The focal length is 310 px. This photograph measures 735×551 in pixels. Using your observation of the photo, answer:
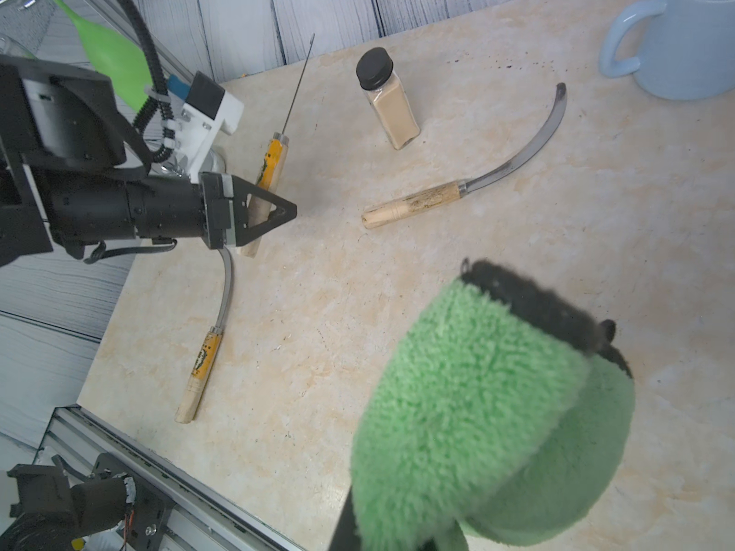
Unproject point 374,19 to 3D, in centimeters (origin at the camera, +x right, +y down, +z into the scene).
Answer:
(1.3, -39.1, 53.2)

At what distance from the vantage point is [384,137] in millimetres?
461

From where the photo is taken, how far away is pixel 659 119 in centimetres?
29.7

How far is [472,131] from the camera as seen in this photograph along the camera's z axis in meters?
0.394

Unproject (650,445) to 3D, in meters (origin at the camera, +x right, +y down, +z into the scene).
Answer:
(0.226, 0.126, 0.227)

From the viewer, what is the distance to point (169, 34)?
26.69 inches

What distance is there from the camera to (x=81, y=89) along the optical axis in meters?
0.232

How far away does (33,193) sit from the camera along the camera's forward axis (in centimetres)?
24.6

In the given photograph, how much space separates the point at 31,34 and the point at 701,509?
3.440 ft

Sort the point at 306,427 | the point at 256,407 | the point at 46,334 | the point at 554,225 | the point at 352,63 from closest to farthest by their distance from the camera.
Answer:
the point at 554,225, the point at 306,427, the point at 256,407, the point at 352,63, the point at 46,334

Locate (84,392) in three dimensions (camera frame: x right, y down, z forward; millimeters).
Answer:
(-551, 215, 624)

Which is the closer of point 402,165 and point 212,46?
point 402,165

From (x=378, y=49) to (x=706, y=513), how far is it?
0.488 meters

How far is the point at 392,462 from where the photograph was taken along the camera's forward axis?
0.059 m

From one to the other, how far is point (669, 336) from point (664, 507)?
12.3cm

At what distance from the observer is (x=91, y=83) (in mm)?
234

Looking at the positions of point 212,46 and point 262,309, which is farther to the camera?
point 212,46

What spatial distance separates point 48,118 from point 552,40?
1.628 ft

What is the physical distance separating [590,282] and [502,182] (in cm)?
14.0

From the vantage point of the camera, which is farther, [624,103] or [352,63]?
[352,63]

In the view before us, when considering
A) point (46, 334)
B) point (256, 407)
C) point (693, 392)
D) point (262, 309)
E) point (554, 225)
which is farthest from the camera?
point (46, 334)

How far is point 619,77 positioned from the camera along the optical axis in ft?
1.025

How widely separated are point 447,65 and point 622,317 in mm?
378
